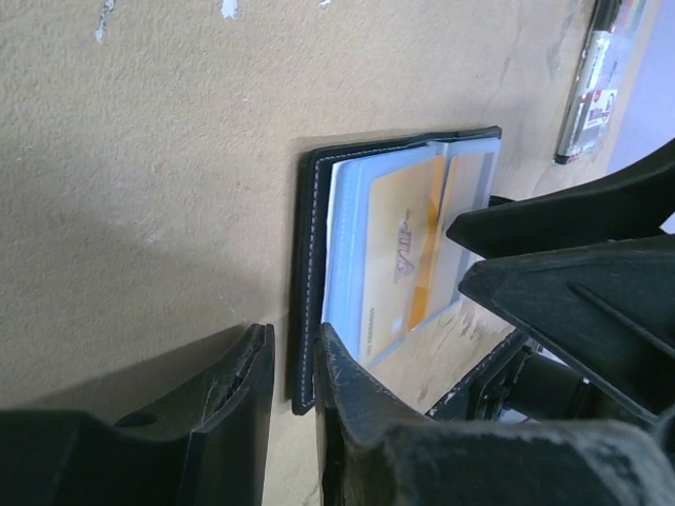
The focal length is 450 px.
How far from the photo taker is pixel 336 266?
6.35 inches

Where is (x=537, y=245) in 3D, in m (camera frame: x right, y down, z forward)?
(0.092, -0.004, 0.213)

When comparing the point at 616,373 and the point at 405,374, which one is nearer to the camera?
the point at 616,373

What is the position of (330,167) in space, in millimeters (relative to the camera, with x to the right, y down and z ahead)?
(-2, -27, 144)

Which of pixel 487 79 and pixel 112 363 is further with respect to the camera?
pixel 487 79

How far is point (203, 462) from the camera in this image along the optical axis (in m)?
0.053

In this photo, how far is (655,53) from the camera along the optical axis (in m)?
0.570

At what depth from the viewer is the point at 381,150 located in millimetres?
166

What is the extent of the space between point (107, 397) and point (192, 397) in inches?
1.87

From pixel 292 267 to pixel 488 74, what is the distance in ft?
0.504

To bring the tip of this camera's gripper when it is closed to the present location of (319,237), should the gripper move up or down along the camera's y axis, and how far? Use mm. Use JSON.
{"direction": "up", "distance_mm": 31}

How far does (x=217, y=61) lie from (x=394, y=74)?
0.081 metres

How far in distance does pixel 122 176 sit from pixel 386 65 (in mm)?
105

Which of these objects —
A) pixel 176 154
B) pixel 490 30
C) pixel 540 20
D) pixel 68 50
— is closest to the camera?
pixel 68 50

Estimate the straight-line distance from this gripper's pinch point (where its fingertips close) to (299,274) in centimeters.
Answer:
2.1

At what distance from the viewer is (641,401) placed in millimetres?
161

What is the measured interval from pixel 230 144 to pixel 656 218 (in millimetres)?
188

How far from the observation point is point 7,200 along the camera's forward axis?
3.29 inches

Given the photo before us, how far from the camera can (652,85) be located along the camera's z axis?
0.579 metres

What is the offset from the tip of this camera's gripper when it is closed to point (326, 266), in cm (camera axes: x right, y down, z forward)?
(1.1, -2.2, 1.0)

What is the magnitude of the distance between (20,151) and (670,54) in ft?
2.302

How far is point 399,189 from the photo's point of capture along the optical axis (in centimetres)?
17.9

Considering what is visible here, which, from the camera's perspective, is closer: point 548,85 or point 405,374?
point 405,374

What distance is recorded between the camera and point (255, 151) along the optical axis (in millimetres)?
129

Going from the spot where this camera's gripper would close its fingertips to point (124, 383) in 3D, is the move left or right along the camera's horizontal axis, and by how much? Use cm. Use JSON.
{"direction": "left", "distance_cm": 4.2}

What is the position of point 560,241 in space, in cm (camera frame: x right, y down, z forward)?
(10.2, -0.5, 21.1)

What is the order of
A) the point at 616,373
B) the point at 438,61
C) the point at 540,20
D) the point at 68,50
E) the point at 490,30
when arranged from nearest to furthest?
1. the point at 68,50
2. the point at 616,373
3. the point at 438,61
4. the point at 490,30
5. the point at 540,20
